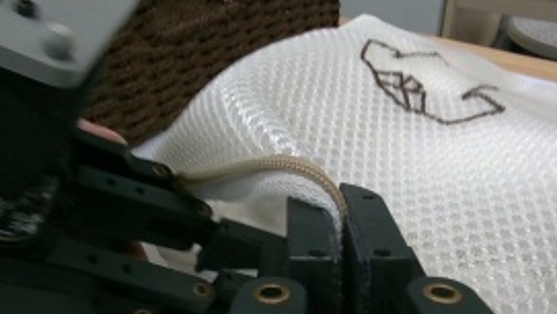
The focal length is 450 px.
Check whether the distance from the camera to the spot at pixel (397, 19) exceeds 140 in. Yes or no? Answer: no
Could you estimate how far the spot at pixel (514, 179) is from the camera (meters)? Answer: The camera is 0.150 m from the spot at pixel (514, 179).
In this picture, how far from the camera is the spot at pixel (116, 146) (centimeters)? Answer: It's about 15.7 cm away.
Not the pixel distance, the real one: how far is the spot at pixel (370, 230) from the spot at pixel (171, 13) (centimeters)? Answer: Around 25.8 cm, point to point.
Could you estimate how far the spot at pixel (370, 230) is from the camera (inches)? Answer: Around 4.1 in.
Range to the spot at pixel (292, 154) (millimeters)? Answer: It's roughly 131 mm from the lens.
